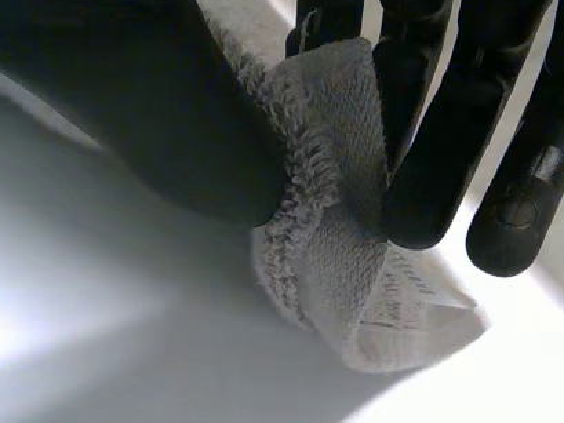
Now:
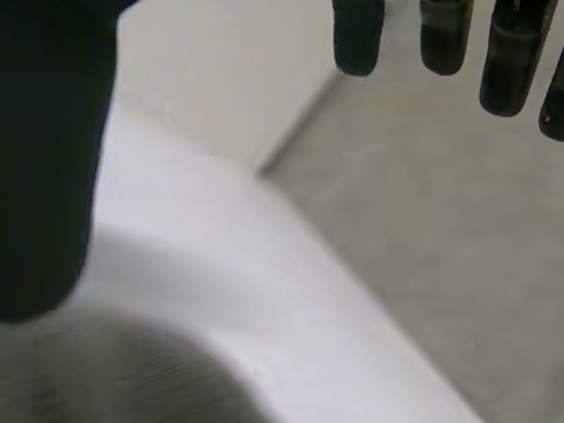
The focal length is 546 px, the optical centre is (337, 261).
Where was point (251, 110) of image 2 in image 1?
out of view
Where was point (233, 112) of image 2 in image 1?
out of view
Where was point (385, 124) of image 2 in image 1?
out of view
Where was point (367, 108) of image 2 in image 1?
out of view
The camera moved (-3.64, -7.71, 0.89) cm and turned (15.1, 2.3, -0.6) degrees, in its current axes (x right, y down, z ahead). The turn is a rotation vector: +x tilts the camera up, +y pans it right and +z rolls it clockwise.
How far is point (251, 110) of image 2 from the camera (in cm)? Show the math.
Same point in image 1: out of view, so can't triangulate
Estimated depth ≈ 82.9 cm
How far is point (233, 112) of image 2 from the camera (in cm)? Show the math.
Same point in image 1: out of view, so can't triangulate
Estimated depth ≈ 84.4 cm
